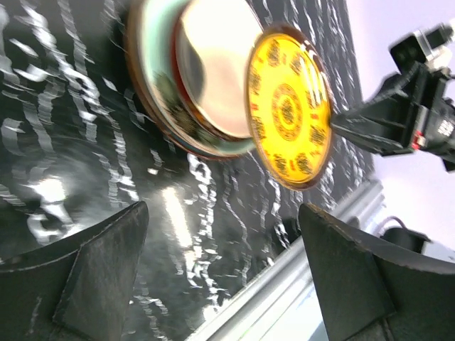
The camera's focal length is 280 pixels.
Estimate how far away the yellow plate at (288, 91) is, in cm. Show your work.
Actual size ≈ 14.6 cm
Edge pixels: (287, 26), (290, 187)
Size in the image = √((290 − 287)² + (187 − 26)²) = 161 px
Distance = focal length × actual size / size in the image = 280 × 14.6 / 161 = 25.4 cm
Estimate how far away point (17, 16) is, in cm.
21.9
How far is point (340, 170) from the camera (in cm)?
60.4
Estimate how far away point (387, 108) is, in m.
0.304
